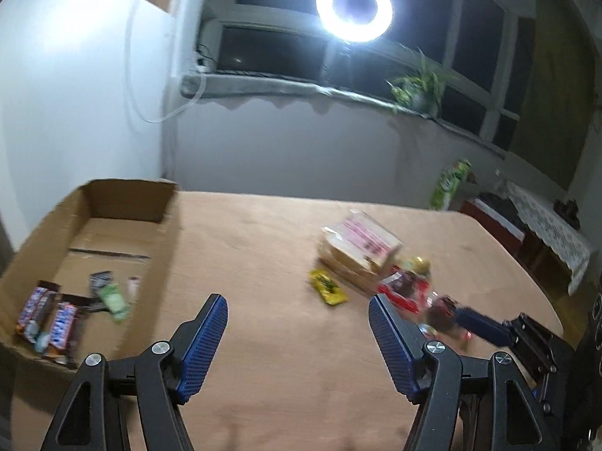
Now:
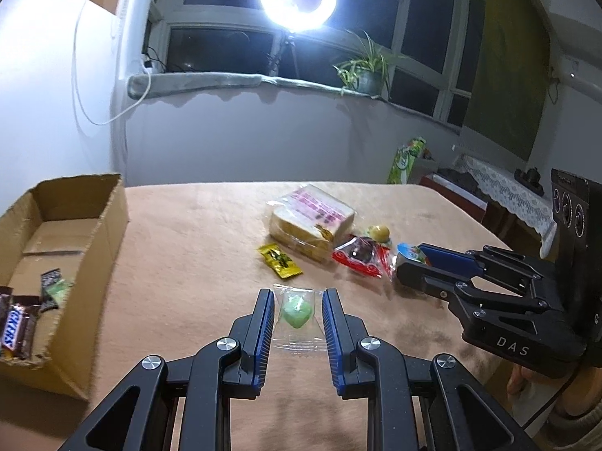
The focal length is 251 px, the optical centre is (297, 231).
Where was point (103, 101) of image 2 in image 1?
[155, 98]
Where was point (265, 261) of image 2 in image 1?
[313, 285]
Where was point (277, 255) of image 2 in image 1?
[325, 280]
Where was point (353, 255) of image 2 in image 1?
[395, 290]
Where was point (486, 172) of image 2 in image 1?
[526, 200]
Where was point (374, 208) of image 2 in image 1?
[418, 237]
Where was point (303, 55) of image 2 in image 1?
[358, 66]
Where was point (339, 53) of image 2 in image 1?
[392, 66]
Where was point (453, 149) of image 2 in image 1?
[497, 174]
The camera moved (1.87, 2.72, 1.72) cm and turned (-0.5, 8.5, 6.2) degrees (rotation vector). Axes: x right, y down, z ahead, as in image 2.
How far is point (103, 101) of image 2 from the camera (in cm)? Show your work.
Match in image 1: (155, 98)
Lens distortion: too large to triangulate
Depth ≈ 45.2 cm
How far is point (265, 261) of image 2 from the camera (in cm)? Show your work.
Match in image 1: (313, 285)
Lens distortion: small
Without the rotation = (313, 285) rotated by (0.5, -8.5, -6.2) degrees = (281, 283)
Disparity in y = 283 - 261 = 22 px
Pixels from centre = 283 - 231 = 52 px
Depth = (focal length * move down - pixels from centre * move ahead) / disparity = (251 * 2.72 - 52 * 1.72) / 22 = (682.72 - 89.44) / 22 = 593.28 / 22 = 27.0 cm
